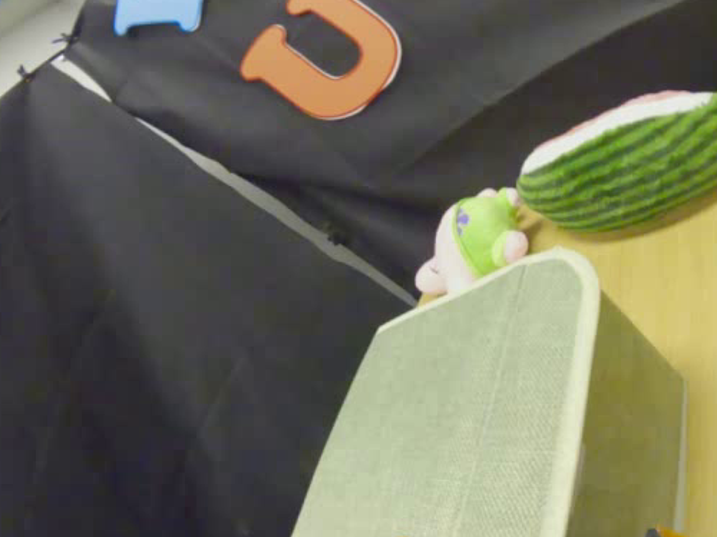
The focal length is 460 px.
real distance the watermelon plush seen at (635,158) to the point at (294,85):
66.1 cm
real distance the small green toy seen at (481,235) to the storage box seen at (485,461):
47.8 cm
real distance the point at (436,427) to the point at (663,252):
36.6 cm
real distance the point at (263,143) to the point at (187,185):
23.5 cm
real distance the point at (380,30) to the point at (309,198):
48.4 cm
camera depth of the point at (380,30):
68.0 cm
